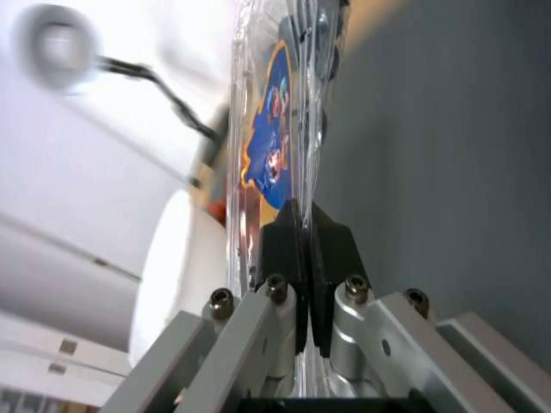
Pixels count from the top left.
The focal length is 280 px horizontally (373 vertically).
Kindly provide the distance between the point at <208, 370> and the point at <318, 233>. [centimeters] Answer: 6.3
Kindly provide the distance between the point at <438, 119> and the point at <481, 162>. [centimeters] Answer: 6.3
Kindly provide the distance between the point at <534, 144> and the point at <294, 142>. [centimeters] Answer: 17.9
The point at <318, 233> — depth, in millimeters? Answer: 113
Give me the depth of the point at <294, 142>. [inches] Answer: 5.4
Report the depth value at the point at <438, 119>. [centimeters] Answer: 26.4
